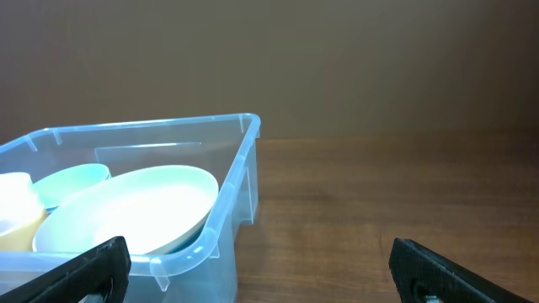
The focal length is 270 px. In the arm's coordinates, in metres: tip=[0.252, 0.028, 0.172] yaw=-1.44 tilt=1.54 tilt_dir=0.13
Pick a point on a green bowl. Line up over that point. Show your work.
Green bowl: at (126, 209)
Spot straight below the gripper: below the picture
Offset right in the picture: about -0.217 m
Offset up in the picture: about 0.235 m
Picture right, in the arm's axes = (cos(yaw), sin(yaw)) = (cos(-1.44), sin(-1.44)) = (0.130, -0.991)
Picture up, in the arm's axes = (-sin(yaw), cos(yaw)) = (0.991, 0.130)
Move = offset right * picture right + offset up * picture up = -0.217 * (0.130, -0.991) + 0.235 * (0.991, 0.130) = (0.205, 0.246) m
New position = tip + move = (0.252, 0.028) + (0.205, 0.246) = (0.457, 0.274) m
Length of the move = sqrt(0.205^2 + 0.246^2) = 0.320 m
Lined up before the move (within 0.02 m)? 0.320 >= 0.02, so no
